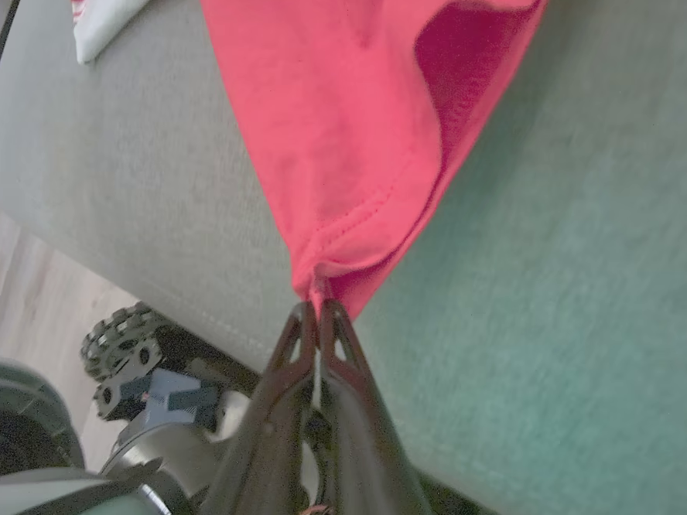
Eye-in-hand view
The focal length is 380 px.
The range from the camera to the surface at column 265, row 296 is 17.7cm.
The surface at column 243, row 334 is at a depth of 18.4cm.
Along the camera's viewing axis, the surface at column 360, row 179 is 13.4cm out.
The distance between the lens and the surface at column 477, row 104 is 12.5cm.
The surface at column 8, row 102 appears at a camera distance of 41.5cm.
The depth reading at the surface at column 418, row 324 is 13.8cm.
